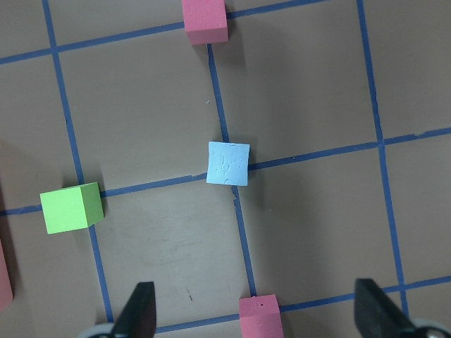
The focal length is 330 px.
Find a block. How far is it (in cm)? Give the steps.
Pixel: (72, 208)
Edge pixels: (68, 187), (76, 228)
Apparent span = √((76 − 68)² + (228 − 187)²) = 42 px
True span ≈ 6.1 cm
Depth = focal length × true span / apparent span = 330 × 6.1 / 42 = 47.9 cm
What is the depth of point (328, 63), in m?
0.511
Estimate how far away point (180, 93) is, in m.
0.518
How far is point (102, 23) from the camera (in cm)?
51.2
